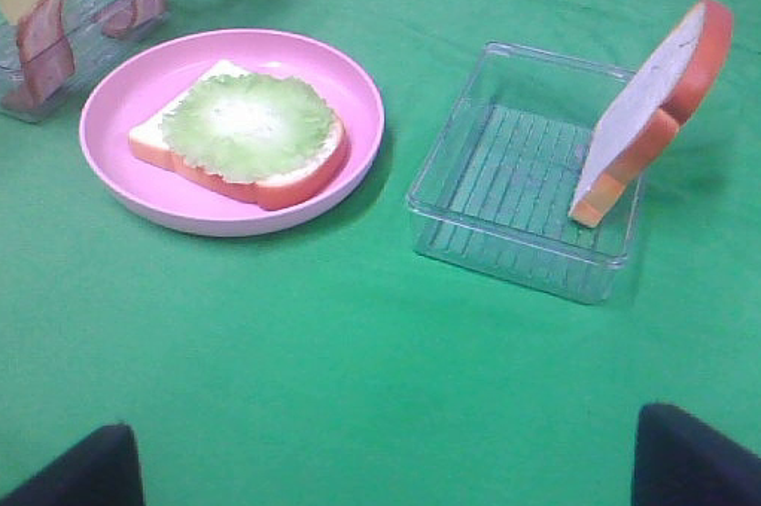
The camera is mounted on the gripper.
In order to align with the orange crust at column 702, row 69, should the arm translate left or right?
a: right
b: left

a

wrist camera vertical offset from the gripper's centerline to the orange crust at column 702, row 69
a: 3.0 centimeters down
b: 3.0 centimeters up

b

